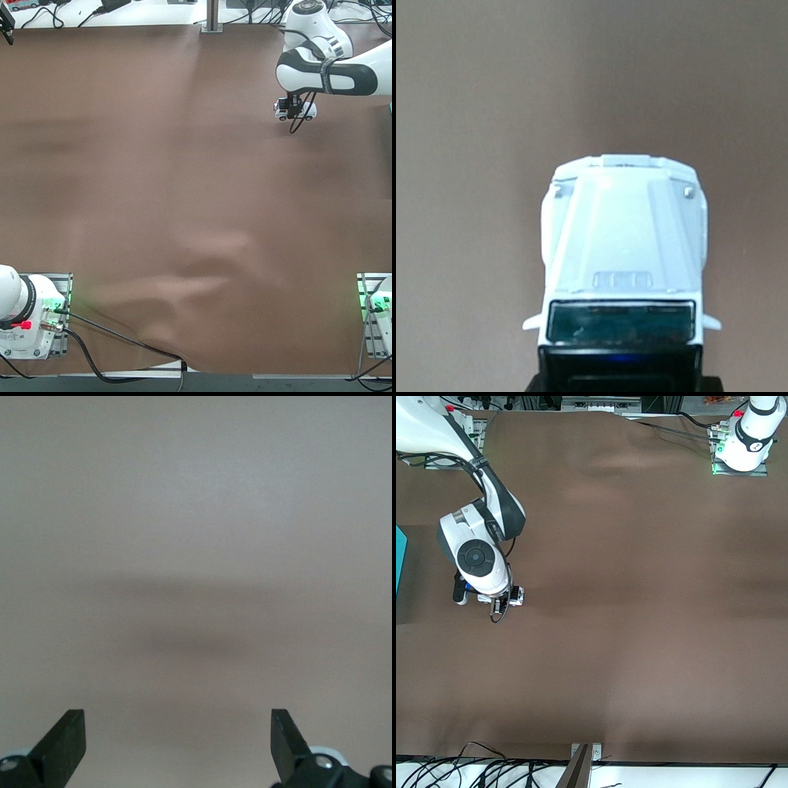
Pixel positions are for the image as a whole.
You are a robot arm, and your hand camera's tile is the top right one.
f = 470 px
The point at x=471, y=83 appears at a camera distance of 9.7 inches.
Between the point at x=482, y=219 and the white jeep toy at x=623, y=256, the distance is 4.8 inches.
Looking through the camera, the white jeep toy at x=623, y=256 is about 5.4 inches away.
Depth comparison of the point at x=562, y=92 and the point at x=586, y=382: the farther is the point at x=562, y=92.
In this image, the depth of the point at x=560, y=314 is roughly 5.2 inches.
